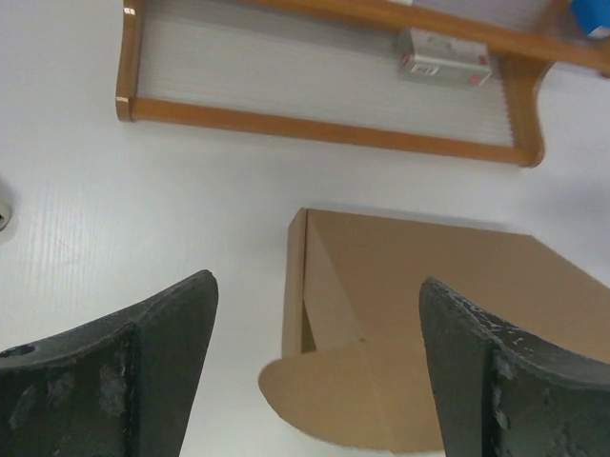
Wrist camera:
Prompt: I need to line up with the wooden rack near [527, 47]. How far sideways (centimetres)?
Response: right: 18.7 centimetres

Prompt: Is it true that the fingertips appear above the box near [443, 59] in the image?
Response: no

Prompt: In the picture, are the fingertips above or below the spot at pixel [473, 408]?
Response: above

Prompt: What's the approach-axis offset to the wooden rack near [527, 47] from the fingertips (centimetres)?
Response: 30.3 centimetres

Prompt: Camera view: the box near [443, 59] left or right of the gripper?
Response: right

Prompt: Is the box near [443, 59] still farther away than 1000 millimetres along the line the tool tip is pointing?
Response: no

